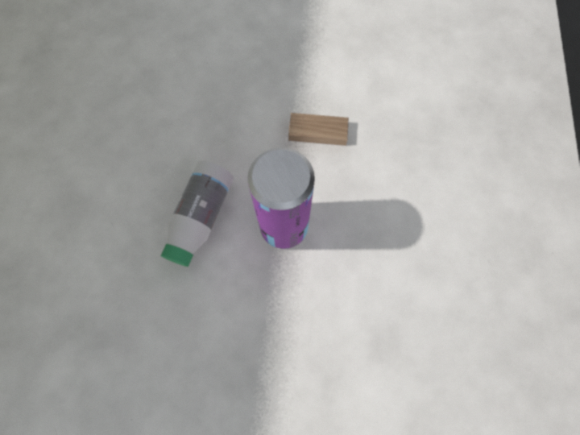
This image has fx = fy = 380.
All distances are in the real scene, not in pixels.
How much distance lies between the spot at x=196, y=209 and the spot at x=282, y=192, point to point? 13 centimetres
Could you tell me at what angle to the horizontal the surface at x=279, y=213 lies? 90°
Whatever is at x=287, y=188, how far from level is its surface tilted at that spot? 0°
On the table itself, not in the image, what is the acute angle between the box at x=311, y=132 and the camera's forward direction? 84°
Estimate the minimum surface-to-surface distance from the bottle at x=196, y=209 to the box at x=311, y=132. 8 centimetres
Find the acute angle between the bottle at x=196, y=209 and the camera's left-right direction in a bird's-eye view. 71°
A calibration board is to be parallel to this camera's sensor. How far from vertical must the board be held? 72°
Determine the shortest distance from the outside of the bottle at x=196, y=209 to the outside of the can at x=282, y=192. 4 centimetres
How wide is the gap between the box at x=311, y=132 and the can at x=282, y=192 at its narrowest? 8 centimetres
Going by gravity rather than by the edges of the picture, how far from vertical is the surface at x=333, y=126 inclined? 90°
